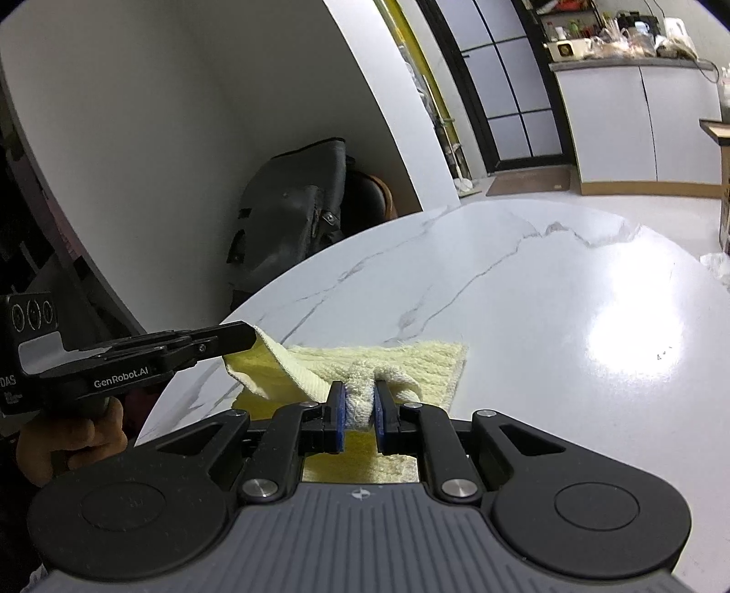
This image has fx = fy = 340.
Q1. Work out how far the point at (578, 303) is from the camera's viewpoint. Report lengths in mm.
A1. Approx. 210 mm.

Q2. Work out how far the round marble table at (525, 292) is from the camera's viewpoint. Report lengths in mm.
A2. Approx. 244 mm.

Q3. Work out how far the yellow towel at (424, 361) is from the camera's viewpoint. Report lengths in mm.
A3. Approx. 228 mm.

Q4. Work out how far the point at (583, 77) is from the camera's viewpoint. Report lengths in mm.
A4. Approx. 1108 mm.

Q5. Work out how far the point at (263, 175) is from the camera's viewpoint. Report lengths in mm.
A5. Approx. 849 mm.

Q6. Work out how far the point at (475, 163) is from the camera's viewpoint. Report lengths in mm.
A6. Approx. 2272 mm.

